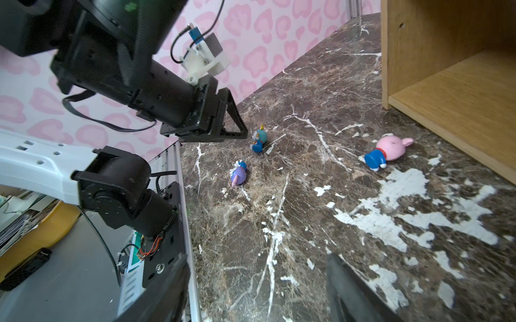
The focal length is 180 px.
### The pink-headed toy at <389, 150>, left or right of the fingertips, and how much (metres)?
0.155 m right.

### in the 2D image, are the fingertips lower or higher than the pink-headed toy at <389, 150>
The fingertips are lower in the 2D image.

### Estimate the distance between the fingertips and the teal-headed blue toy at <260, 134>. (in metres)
About 0.278 m from the teal-headed blue toy at <260, 134>.

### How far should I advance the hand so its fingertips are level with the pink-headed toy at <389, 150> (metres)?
The pink-headed toy at <389, 150>: 0.134 m.

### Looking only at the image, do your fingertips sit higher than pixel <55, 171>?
No.

